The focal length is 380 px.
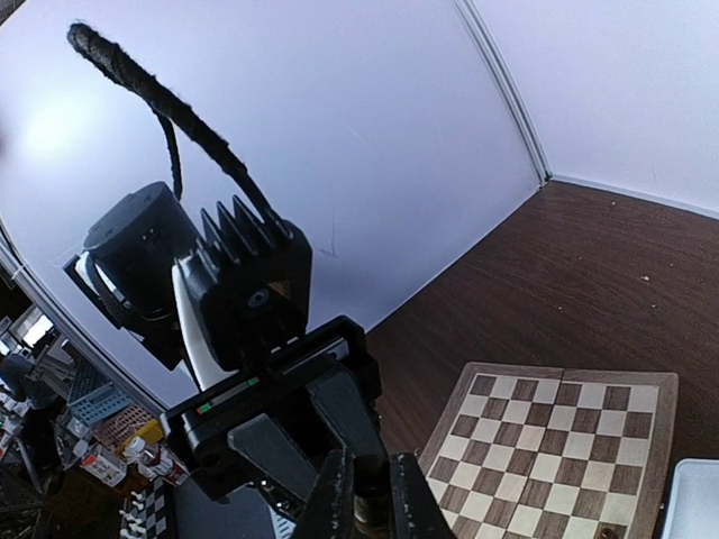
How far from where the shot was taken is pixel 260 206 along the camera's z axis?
4.15 inches

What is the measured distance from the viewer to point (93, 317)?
0.586m

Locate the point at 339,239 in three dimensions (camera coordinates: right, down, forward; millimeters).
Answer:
(-49, -51, 727)

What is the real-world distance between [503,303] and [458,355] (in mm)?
114

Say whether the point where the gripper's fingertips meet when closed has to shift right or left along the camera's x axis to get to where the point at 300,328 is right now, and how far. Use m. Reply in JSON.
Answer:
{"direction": "left", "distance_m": 0.023}

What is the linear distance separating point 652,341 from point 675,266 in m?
0.140

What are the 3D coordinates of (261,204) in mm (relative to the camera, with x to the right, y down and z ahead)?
(-30, -18, 106)

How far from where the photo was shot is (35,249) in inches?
20.14

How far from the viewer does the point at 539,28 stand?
55.6 cm

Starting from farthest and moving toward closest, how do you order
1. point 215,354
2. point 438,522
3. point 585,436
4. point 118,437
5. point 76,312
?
point 118,437 → point 76,312 → point 585,436 → point 215,354 → point 438,522

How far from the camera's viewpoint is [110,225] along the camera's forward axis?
0.547 ft

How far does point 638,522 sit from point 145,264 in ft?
1.407

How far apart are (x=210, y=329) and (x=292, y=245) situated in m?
0.033

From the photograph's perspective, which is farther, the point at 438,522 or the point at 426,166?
the point at 426,166

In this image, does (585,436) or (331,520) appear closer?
(331,520)

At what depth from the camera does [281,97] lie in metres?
0.608

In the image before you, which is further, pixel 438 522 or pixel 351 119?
pixel 351 119

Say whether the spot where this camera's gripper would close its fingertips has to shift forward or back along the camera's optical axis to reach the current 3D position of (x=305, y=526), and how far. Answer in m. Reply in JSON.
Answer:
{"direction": "back", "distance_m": 0.033}

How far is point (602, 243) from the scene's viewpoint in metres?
0.555

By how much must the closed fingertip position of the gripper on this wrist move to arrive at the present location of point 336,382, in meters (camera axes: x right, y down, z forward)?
(-0.013, -0.009, 0.053)

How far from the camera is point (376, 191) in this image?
725 mm

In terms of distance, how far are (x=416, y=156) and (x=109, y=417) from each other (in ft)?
3.048

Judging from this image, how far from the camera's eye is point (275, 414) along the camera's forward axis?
0.140m

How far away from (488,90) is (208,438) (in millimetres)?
833

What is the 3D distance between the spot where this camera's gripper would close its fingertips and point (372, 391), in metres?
0.097

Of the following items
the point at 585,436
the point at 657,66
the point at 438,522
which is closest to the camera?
the point at 438,522

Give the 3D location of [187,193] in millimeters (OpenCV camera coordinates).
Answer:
(-305, -124, 595)
